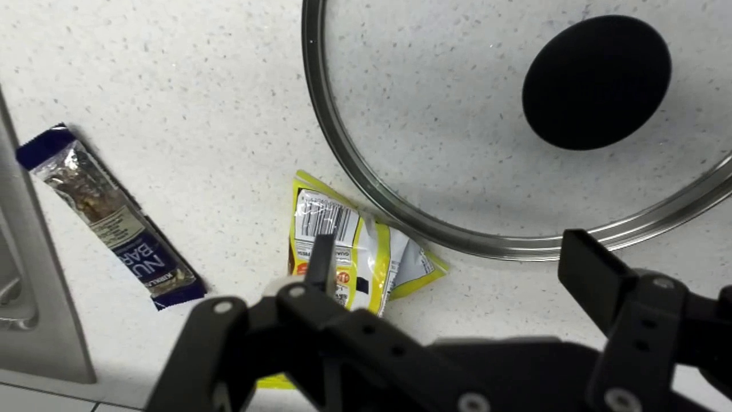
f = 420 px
Check the length of the nut bar.
That's around 16.5 cm.
please estimate depth for the yellow snack bag
About 26.9 cm from the camera.
How far off is the nut bar from whoever took this picture?
Looks like 30.8 cm.
